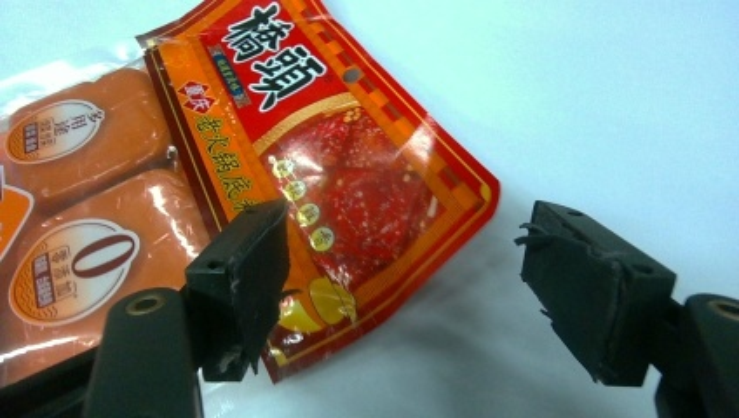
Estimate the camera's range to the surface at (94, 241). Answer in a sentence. The picture puts the surface at (94, 241) at a depth of 12.4 centimeters.
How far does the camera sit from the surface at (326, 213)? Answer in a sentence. By my estimate, the surface at (326, 213) is 13.3 centimeters from the camera.
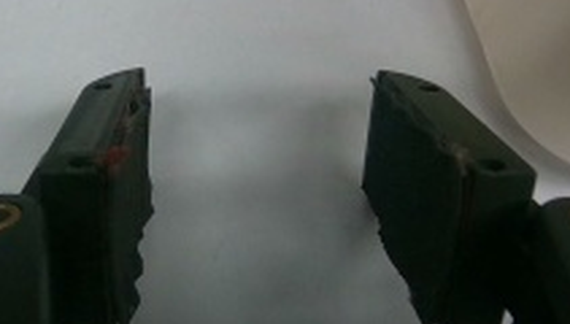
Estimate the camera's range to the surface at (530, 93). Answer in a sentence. The picture puts the surface at (530, 93) at a depth of 11.3 centimeters.
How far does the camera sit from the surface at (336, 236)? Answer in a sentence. By my estimate, the surface at (336, 236) is 11.3 centimeters from the camera.
